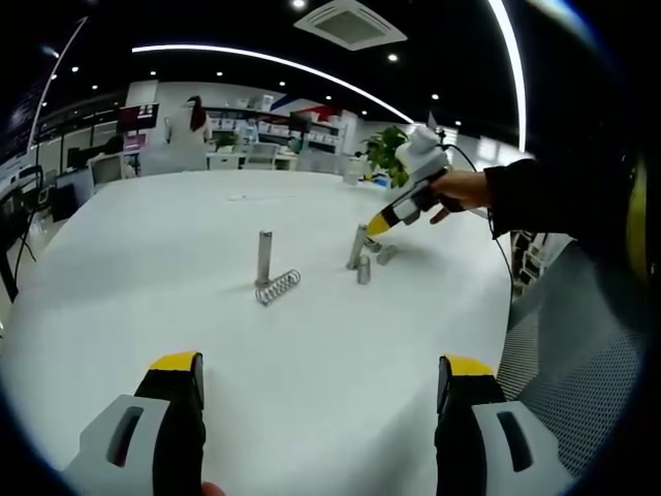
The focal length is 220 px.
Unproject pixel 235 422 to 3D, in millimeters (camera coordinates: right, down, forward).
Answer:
(-51, 94, 91)

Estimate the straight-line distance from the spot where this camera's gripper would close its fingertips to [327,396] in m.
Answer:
0.032

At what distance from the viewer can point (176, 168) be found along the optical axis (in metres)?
0.994

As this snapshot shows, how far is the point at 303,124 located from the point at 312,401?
4555mm

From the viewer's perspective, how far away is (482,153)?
4.103 meters

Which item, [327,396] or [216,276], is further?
[216,276]

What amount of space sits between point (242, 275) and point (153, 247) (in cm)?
14.8

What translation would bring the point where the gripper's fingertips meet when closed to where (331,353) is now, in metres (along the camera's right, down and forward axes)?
(0.001, 0.015, 0.039)

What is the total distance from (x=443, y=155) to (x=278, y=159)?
330.9 centimetres

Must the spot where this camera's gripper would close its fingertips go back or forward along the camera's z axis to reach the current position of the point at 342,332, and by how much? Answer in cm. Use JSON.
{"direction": "forward", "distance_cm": 6.2}

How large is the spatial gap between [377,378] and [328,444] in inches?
2.48

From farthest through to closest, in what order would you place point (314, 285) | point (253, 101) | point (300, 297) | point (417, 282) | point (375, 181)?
point (253, 101)
point (375, 181)
point (417, 282)
point (314, 285)
point (300, 297)

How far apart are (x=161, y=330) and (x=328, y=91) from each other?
22.308 feet

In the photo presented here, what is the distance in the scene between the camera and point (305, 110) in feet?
17.639

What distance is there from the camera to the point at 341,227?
0.421 m

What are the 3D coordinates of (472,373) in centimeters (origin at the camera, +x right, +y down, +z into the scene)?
(6.7, 5.3, 7.2)

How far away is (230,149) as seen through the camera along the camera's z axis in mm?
2971

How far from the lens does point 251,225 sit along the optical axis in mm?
352

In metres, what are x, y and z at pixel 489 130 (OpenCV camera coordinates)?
(4.212, -3.254, 3.716)

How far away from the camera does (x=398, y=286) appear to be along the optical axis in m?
0.260

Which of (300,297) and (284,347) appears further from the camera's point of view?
(300,297)

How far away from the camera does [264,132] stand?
4865 millimetres

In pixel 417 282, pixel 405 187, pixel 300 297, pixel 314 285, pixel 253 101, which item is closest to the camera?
pixel 300 297

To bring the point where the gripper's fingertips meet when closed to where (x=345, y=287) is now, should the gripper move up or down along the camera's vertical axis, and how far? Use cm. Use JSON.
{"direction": "up", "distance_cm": 2.5}

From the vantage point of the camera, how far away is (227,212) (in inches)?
15.49

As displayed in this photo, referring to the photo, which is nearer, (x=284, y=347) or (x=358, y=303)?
(x=284, y=347)
